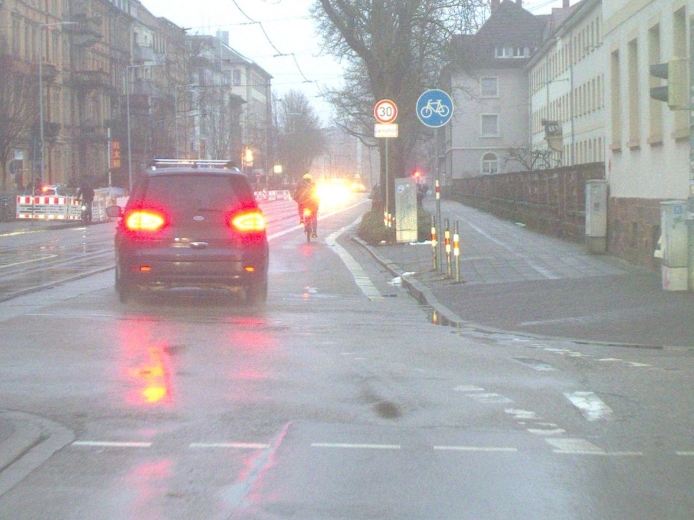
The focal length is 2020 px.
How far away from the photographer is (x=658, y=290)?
84.2 ft

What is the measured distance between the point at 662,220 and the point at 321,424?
17.6m

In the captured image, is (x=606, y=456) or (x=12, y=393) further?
(x=12, y=393)

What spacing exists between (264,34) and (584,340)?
31624 mm

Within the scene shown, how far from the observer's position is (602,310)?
2333 centimetres

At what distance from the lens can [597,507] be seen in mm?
9797

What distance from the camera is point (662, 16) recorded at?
29.6 meters

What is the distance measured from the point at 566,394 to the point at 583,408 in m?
0.69

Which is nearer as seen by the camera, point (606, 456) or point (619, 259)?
point (606, 456)

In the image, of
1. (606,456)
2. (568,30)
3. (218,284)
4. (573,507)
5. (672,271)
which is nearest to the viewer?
(573,507)

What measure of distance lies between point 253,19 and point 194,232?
90.1ft

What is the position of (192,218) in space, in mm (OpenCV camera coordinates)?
(-1862, -493, 24420)

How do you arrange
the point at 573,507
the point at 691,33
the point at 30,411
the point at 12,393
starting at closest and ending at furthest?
1. the point at 573,507
2. the point at 30,411
3. the point at 12,393
4. the point at 691,33

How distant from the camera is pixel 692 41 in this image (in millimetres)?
26322

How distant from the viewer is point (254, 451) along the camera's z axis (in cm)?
1170

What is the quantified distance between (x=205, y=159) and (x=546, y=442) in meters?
14.0

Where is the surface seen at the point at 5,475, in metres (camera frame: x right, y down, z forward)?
(-1.80, 1.13, 10.74)

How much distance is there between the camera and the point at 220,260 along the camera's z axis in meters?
24.3

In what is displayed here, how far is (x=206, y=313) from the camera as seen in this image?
24351mm

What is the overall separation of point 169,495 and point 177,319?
13992 millimetres

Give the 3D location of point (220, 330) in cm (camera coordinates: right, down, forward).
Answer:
(-131, 72, 2107)

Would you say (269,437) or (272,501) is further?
(269,437)

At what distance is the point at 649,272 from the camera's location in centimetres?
2897
